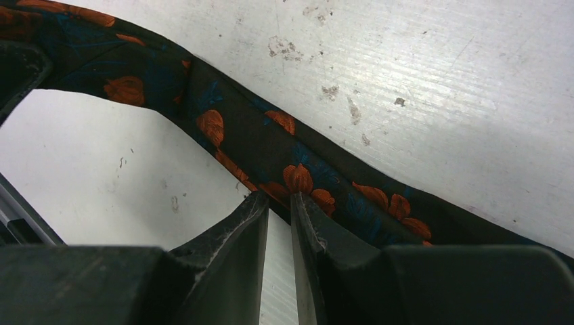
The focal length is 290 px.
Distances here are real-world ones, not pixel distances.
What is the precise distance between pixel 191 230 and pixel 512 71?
0.615ft

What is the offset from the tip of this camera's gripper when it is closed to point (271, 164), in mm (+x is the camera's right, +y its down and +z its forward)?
(-4, -17, 4)

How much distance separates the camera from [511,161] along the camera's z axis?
0.112 metres

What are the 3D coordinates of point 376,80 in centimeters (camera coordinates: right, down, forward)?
(4.2, -3.7, 13.4)

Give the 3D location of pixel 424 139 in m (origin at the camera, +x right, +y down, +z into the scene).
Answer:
(0.060, -0.010, 0.126)

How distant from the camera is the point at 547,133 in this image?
107mm

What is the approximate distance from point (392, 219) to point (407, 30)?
0.083 m

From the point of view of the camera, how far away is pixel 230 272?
2.48 inches

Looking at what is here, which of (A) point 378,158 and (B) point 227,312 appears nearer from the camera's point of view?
(B) point 227,312

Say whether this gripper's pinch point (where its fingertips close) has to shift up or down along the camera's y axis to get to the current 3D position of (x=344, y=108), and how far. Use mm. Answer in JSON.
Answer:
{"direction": "up", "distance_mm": 44}

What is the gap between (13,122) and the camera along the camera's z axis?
30.2cm

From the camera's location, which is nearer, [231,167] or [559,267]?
[559,267]

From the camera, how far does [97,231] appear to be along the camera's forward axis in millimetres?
245

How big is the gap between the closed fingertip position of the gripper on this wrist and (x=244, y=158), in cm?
3.1

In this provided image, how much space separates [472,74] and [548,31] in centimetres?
2.6

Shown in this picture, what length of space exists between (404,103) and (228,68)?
0.100 metres

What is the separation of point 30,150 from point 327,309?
0.353 metres

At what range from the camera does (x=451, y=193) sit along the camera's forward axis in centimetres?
12.3

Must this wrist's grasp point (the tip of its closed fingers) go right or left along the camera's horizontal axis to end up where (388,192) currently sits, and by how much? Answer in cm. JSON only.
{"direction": "right", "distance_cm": 4.9}

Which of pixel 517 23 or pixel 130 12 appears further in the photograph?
pixel 130 12

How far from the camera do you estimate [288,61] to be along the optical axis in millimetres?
154

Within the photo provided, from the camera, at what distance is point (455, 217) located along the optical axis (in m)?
0.119

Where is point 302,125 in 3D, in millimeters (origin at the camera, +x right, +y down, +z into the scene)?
(9, -19, 151)

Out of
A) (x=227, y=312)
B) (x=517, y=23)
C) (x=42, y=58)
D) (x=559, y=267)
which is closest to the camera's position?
(x=559, y=267)

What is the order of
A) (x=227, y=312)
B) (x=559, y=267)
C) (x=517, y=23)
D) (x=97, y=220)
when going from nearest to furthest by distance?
(x=559, y=267)
(x=227, y=312)
(x=517, y=23)
(x=97, y=220)

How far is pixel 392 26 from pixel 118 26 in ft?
0.443

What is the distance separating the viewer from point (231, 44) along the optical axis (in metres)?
0.170
